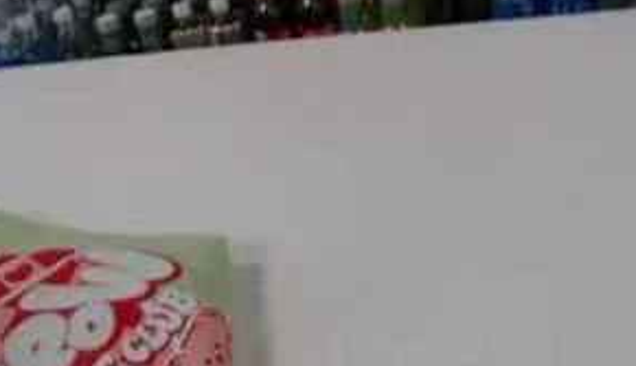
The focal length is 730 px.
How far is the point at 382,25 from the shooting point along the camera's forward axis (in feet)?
4.01

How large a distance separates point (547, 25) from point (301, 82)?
145 mm

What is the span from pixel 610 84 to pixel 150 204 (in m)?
0.23

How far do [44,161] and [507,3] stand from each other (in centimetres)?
88.5

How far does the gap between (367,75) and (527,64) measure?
8.7 cm

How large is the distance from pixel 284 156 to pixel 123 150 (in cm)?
9.4

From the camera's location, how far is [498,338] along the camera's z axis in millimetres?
252

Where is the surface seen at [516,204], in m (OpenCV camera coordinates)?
(0.084, 0.010, 0.308)

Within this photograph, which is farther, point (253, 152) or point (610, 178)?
point (253, 152)

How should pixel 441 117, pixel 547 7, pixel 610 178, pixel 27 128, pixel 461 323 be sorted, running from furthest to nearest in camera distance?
1. pixel 547 7
2. pixel 27 128
3. pixel 441 117
4. pixel 610 178
5. pixel 461 323

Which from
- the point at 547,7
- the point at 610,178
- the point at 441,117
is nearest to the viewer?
the point at 610,178

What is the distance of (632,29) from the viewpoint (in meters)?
0.41

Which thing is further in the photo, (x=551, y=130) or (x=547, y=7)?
(x=547, y=7)

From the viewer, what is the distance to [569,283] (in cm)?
26.7

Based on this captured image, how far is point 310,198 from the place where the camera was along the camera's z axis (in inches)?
13.27

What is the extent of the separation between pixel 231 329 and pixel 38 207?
154 millimetres

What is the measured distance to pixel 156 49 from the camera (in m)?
1.31

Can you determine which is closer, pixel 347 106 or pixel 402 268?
pixel 402 268

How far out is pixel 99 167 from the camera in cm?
39.0

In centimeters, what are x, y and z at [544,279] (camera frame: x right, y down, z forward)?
(8.5, 3.6, 27.1)

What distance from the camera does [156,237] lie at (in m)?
0.33

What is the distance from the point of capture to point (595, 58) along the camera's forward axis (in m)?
0.39

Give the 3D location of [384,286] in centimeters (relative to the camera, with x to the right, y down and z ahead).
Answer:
(2.6, 4.1, 28.4)
